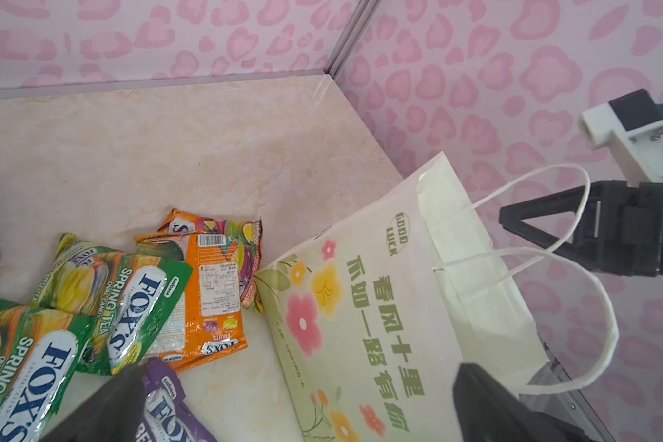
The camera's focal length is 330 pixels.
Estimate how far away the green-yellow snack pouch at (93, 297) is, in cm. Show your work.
Actual size: about 13.7 cm
Edges: (46, 275), (160, 330)
Size in the image = sqrt((160 - 46)^2 + (330 - 275)^2) = 127 px
Depth = focal length * actual size / size in the image = 330 * 13.7 / 127 = 35.6 cm
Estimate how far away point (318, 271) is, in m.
0.355
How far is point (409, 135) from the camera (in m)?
0.796
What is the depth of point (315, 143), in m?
0.696
